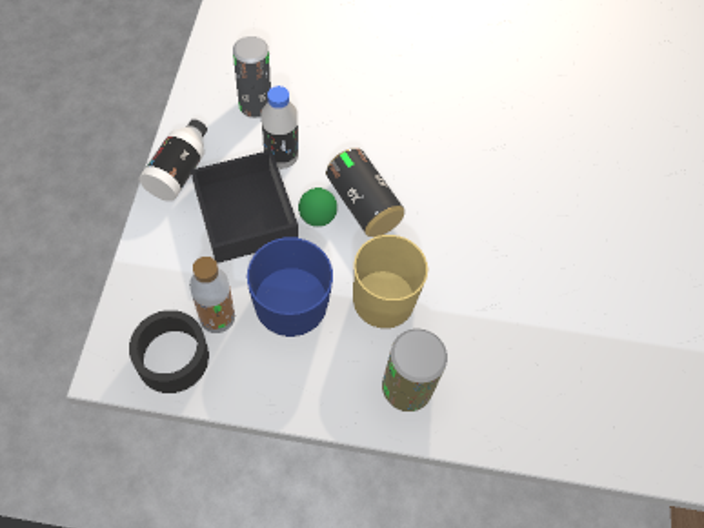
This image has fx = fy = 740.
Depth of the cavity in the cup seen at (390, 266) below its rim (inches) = 3.7
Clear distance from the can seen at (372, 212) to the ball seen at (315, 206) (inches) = 0.4
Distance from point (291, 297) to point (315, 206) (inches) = 5.2
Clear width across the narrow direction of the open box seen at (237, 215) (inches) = 4.4
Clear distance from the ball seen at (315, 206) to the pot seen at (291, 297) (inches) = 2.4
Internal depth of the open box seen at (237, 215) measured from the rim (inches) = 1.6
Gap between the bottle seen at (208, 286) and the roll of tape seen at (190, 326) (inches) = 0.3
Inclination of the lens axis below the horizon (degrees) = 62
